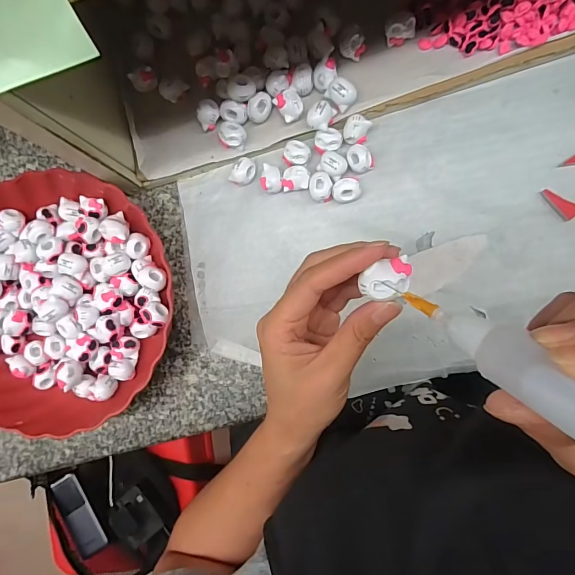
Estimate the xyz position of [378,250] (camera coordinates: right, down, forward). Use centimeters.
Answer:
(4.2, -1.7, 17.9)

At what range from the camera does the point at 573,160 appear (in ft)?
1.100

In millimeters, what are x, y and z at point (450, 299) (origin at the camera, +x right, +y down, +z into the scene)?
(144, 11, 345)

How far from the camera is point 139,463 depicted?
64.8cm

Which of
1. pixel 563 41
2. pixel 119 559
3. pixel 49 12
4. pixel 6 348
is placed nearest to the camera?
pixel 49 12

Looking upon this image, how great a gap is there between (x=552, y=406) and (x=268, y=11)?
0.387 m

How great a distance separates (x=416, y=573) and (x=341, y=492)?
0.199 ft

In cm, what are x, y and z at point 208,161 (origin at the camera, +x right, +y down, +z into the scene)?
(-7.5, -12.1, 37.6)

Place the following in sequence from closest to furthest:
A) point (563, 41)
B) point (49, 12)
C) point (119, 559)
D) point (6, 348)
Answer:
1. point (49, 12)
2. point (563, 41)
3. point (6, 348)
4. point (119, 559)

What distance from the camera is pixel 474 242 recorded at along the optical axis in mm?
334

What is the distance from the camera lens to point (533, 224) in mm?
337

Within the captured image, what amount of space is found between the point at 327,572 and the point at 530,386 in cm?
14.0

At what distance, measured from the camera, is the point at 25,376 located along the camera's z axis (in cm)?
39.3

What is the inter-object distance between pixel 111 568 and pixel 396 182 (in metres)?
0.709

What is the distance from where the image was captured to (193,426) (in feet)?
1.249

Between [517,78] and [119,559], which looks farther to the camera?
[119,559]

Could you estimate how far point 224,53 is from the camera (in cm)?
34.2

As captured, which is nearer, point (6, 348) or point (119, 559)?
point (6, 348)

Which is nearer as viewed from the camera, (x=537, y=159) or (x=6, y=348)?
(x=537, y=159)

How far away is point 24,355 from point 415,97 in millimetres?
446

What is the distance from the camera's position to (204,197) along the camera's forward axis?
0.391 m

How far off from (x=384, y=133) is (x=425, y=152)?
0.133 feet

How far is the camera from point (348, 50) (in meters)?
0.349
